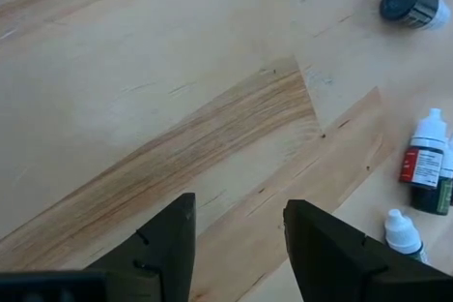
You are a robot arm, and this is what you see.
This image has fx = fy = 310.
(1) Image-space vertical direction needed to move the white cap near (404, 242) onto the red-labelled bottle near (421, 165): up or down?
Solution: up
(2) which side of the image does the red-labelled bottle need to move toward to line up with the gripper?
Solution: left
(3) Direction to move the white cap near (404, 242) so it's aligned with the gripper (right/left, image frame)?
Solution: left
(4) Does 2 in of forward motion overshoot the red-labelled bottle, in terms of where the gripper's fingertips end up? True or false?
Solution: false
